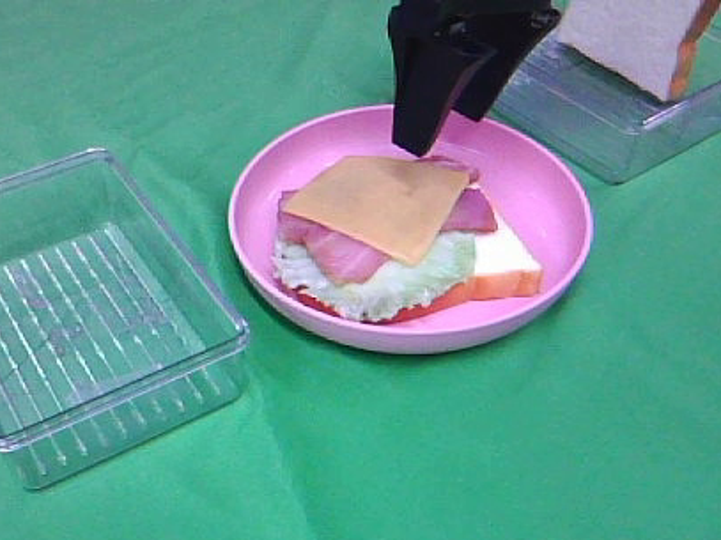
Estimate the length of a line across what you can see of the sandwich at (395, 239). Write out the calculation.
Actual span ≈ 14.1 cm
Endpoints: (275, 239), (519, 239)
Span in pixels = 519 - 275 = 244 px
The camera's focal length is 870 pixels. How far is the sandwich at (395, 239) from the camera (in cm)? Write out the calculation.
Depth = focal length * actual span / span in pixels = 870 * 14.1 / 244 = 50.3 cm
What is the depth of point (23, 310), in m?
0.512
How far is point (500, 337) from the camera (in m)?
0.484
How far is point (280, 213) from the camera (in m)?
0.514
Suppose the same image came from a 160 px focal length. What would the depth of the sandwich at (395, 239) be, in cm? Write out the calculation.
Depth = focal length * actual span / span in pixels = 160 * 14.1 / 244 = 9.2 cm
